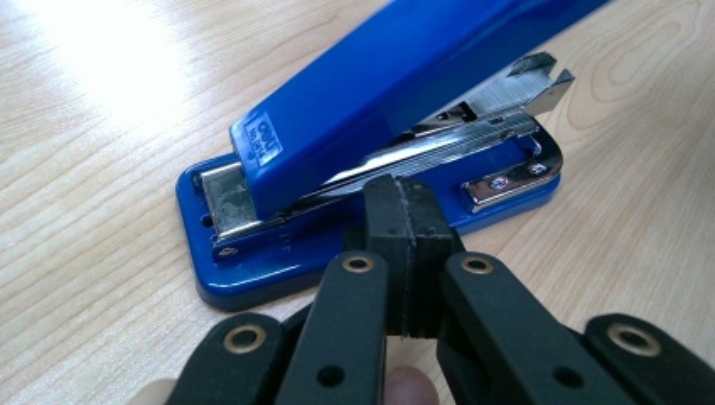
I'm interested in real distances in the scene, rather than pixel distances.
The vector from point (253,43) to point (422,49) has a length of 126 mm.
Relative to the camera, point (253,43) sits at a depth of 176 mm.
Point (174,145) is at a depth of 136 mm.
Ranking point (113,208) and point (618,24) by depth, the farther comes out as point (618,24).
A straight line from point (420,137) to point (532,238) would be 57 mm long.
In the real scene, point (618,24) and point (113,208) are separated by 288 mm, point to point.
Relative to the camera, point (532,238) sits at a depth of 131 mm.
Point (420,137) lies at roughly 113 mm from the camera.
